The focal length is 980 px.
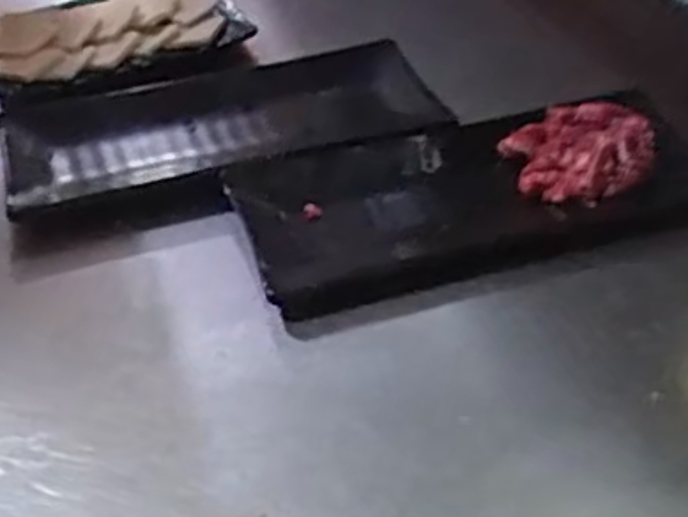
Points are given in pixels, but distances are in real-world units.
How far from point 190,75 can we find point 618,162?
318 millimetres

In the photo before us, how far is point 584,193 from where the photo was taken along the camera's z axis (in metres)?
0.60

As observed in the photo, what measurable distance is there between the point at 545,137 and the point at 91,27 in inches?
14.33

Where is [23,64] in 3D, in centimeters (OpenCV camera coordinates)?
(-23.9, -14.5, 72.8)

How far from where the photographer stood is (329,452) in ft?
1.54

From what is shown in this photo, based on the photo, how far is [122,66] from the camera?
29.39 inches

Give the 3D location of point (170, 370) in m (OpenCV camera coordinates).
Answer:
(-0.091, 0.059, 0.514)

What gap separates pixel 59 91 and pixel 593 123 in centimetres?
37.9

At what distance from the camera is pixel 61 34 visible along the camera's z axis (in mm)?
750

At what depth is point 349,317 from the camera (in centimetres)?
54.6

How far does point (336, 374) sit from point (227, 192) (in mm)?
149

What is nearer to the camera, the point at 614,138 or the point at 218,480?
the point at 218,480

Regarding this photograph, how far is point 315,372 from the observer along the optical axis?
512 millimetres

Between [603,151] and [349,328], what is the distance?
203mm

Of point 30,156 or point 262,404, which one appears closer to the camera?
point 262,404

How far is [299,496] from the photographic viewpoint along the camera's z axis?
1.482 ft

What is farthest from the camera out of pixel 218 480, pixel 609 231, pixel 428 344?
pixel 609 231

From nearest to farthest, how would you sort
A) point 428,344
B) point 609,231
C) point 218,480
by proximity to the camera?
point 218,480
point 428,344
point 609,231

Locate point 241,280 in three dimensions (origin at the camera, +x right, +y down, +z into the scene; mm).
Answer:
(-58, 13, 554)

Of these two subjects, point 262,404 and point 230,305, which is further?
point 230,305

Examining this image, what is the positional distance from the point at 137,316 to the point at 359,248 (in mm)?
133

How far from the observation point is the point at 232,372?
1.685 ft

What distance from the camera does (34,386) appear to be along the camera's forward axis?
506 millimetres
